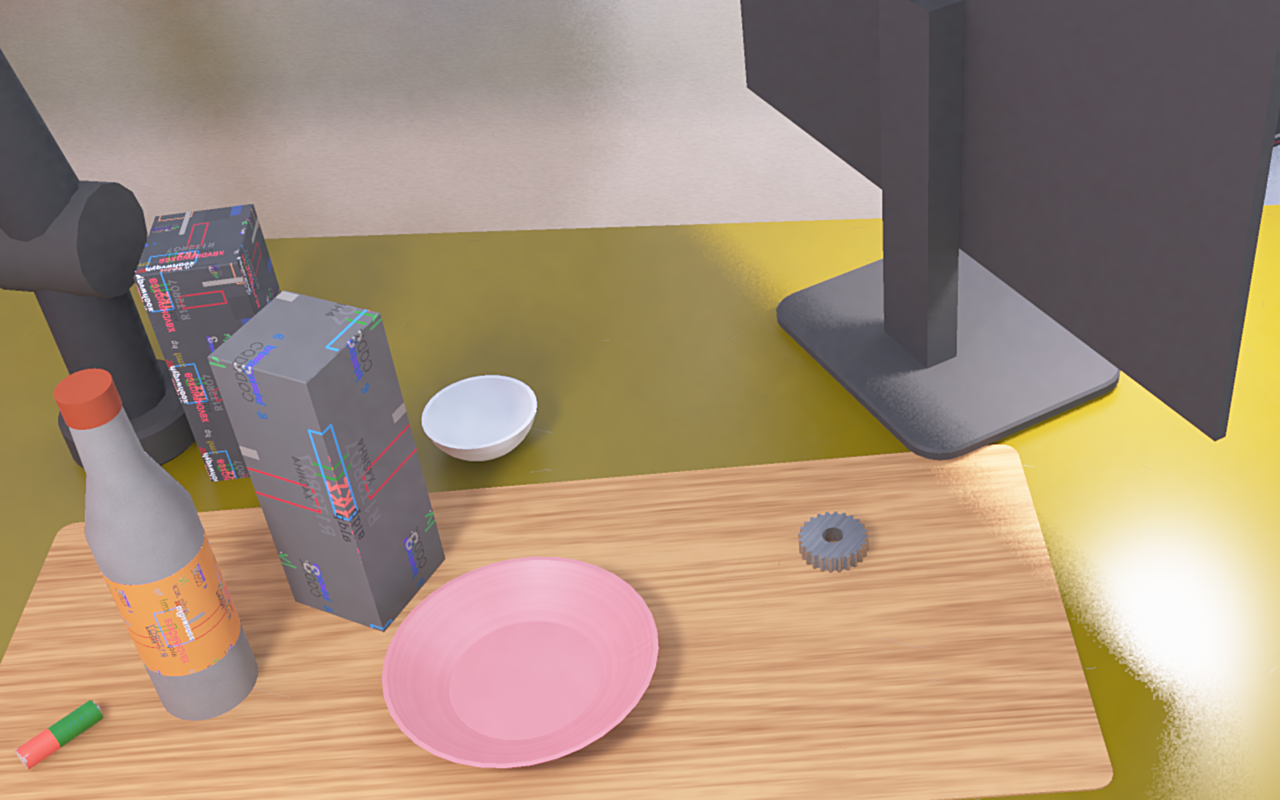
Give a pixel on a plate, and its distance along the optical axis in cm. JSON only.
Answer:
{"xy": [520, 662], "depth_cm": 91.7}

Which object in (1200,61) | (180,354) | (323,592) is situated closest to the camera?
(1200,61)

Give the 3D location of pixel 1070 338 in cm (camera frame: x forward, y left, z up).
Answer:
(109.2, -30.7, 4.4)

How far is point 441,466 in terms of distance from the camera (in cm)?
107.7

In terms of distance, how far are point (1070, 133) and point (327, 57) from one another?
745 millimetres

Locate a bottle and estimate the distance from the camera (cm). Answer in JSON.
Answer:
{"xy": [156, 559], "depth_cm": 83.7}

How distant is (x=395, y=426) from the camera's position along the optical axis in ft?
3.005

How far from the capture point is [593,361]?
45.43 inches

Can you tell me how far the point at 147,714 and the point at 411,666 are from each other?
0.165m

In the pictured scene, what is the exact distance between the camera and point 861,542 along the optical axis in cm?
95.3

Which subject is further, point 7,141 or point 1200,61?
point 7,141

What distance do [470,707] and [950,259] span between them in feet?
1.433

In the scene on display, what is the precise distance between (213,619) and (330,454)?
120 millimetres

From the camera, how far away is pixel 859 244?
4.059ft

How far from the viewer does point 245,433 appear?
2.925 feet

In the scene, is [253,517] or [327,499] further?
[253,517]

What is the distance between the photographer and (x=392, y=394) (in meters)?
0.906

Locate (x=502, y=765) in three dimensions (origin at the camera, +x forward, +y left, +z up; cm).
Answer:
(83.2, 7.5, -19.8)

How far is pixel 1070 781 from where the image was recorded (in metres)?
0.813
